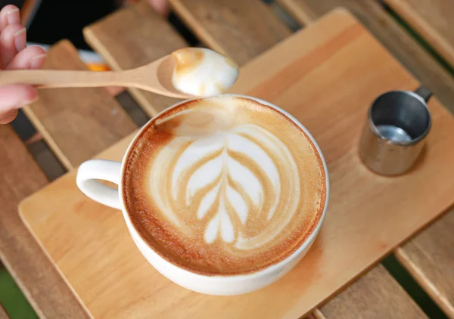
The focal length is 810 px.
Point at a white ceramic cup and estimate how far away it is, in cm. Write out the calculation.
Pixel: (172, 269)
Opposite edges: (76, 181), (292, 267)
Size in the image = √((292 − 76)² + (267 − 181)²) = 232 px
Real size ≈ 11.9 cm
Distance = focal length × real size ÷ size in the image = 810 × 11.9 ÷ 232 = 41.5 cm
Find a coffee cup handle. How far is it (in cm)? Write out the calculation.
Pixel: (97, 187)
Opposite edges: (86, 161), (119, 209)
Size in the image = √((119 − 86)² + (209 − 161)²) = 58 px
Real size ≈ 3.1 cm
Distance = focal length × real size ÷ size in the image = 810 × 3.1 ÷ 58 = 43.3 cm
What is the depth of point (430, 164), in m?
0.49
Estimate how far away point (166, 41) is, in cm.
56.8
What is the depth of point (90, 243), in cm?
46.7
